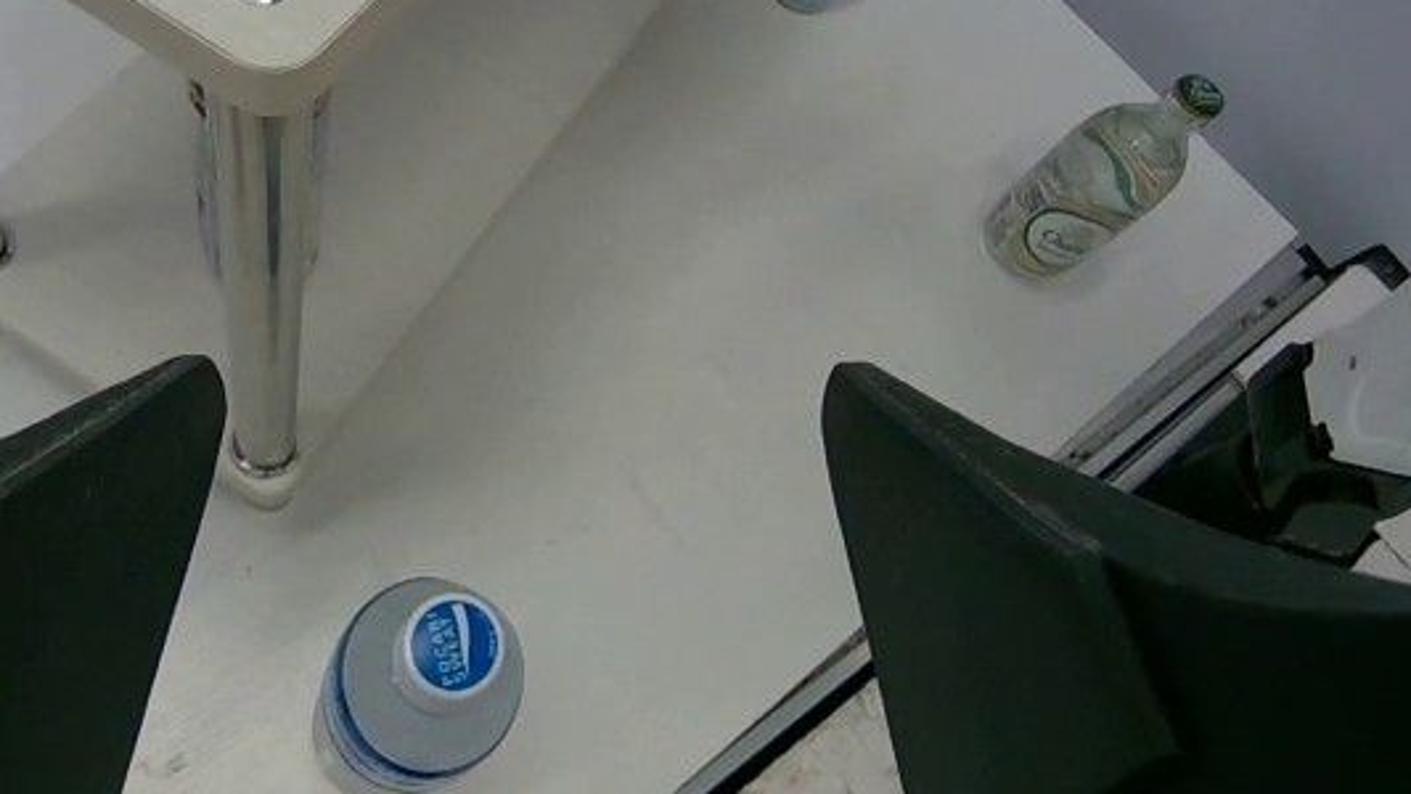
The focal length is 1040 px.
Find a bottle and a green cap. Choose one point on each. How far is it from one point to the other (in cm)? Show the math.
Bottle: pixel (1115, 165), depth ≈ 58.4 cm
Green cap: pixel (1197, 96), depth ≈ 54.6 cm
Offset in the image plane ≈ 4.1 cm
Depth offset = 58.4 − 54.6 = 3.8 cm
Total distance = √(offset in the image plane² + depth offset²) = √(4.1² + 3.8²) = 5.6 cm
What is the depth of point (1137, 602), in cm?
6.9
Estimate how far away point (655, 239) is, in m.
0.621
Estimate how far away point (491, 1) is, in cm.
59.6
